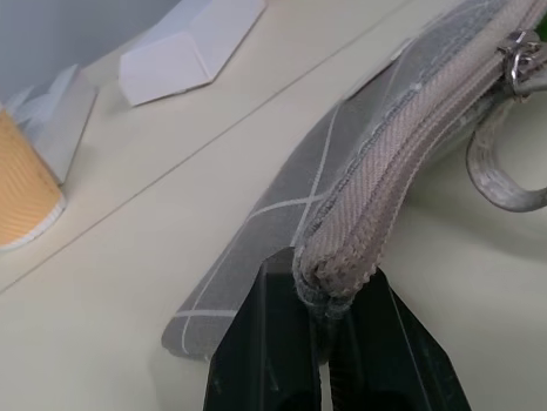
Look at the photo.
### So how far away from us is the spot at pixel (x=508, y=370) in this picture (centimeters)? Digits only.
11.3

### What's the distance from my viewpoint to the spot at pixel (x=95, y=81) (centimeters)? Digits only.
50.5

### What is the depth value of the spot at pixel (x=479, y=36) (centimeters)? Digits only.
8.9

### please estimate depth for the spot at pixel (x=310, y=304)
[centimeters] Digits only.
6.7

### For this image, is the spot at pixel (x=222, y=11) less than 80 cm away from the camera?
yes

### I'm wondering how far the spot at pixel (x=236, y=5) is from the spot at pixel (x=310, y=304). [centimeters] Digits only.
39.8

